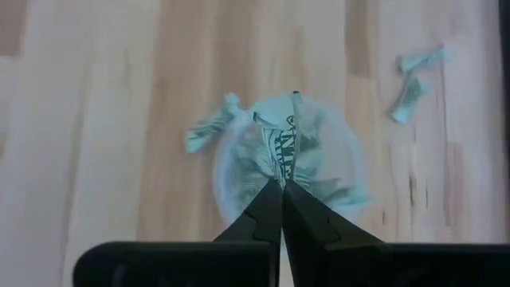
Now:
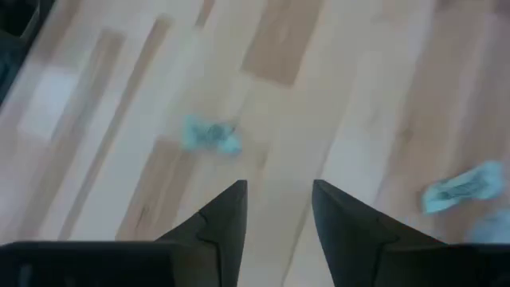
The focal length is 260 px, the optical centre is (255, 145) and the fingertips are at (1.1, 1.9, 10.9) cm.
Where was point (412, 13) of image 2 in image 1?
out of view
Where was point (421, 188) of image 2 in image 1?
[182, 131]
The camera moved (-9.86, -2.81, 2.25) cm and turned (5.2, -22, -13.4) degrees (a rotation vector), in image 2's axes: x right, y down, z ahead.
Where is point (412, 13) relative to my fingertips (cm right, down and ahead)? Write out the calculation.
Match in image 1: out of view, so can't triangulate
Depth ~ 21.7 cm
Right of the camera ~ 13.3 cm
Down from the camera ~ -11.1 cm
From the fingertips = (right, down, depth) - fingertips = (13.3, -11.1, 21.7) - (1.1, 1.9, 10.9) = (12.2, -13.0, 10.8) cm
Would closing now pinch that exact spot? no
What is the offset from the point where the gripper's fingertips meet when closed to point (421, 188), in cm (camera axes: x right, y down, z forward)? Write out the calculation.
Match in image 1: (182, 131)
Lens distortion: small
Corrected for the turn = (182, 131) rotated by (-5.2, 22, 13.4) degrees = (285, 150)
Disparity in x = 285 - 421 = -136 px
Pixels from centre = 285 - 255 = 30 px
Depth = (focal length * move right - pixels from centre * move ahead) / disparity = (260 * (-9.86) - 30 * 2.25) / (-136) = (-2563.6 - 67.5) / (-136) = -2631.1 / (-136) = 19.3 cm
Right of the camera ~ 12.5 cm
Down from the camera ~ 3.3 cm
From the fingertips = (right, down, depth) - fingertips = (12.5, 3.3, 19.3) - (1.1, 1.9, 10.9) = (11.4, 1.4, 8.4) cm
Would closing now pinch that exact spot? no
